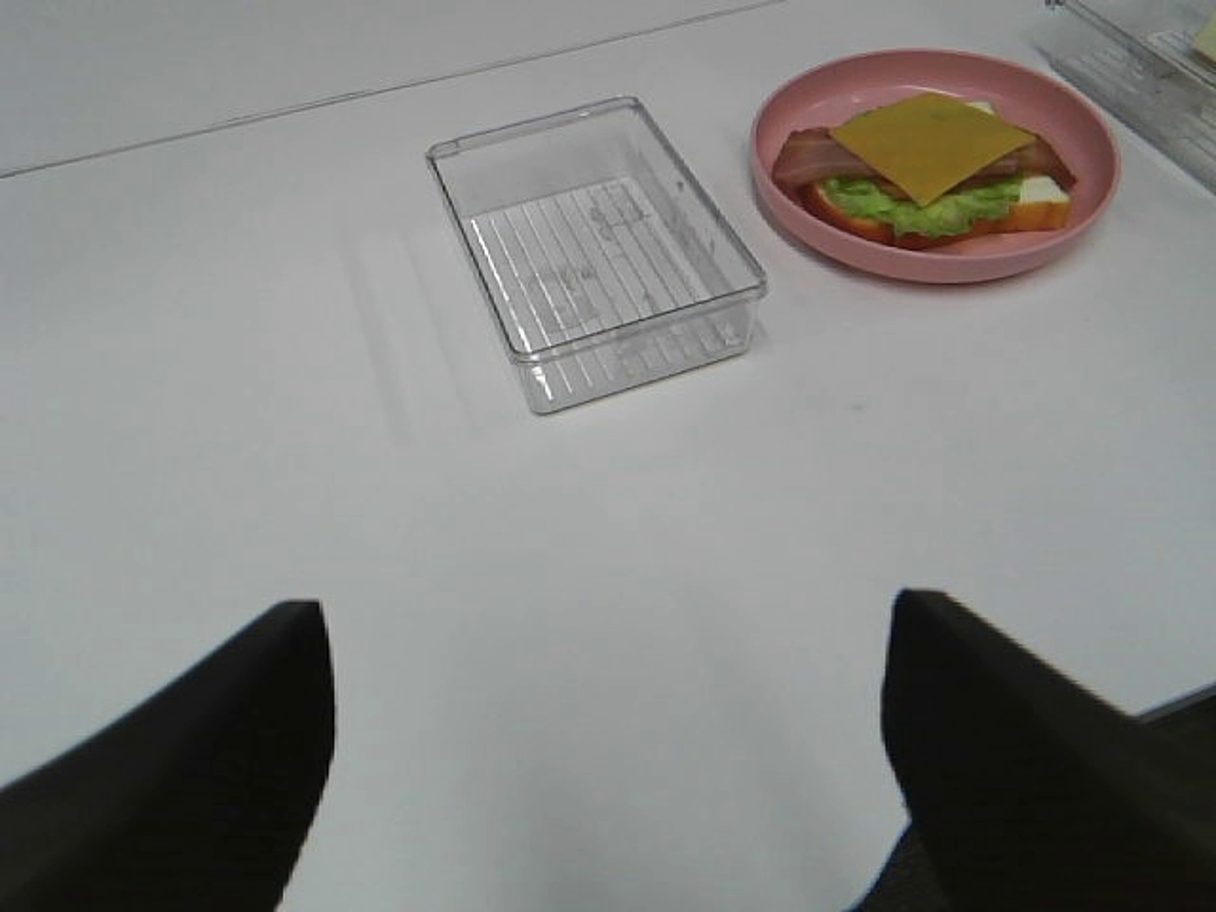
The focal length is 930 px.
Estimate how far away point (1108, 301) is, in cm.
50.7
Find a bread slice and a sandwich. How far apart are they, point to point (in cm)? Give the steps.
Bread slice: at (1040, 209), depth ≈ 52.5 cm
Sandwich: at (922, 171), depth ≈ 53.0 cm
Difference across the image ≈ 6.7 cm
Depth difference = 53.0 − 52.5 = 0.5 cm
Straight-line distance = √(difference across the image² + depth difference²) = √(6.7² + 0.5²) = 6.7 cm
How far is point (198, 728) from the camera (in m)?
0.09
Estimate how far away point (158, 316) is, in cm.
53.7
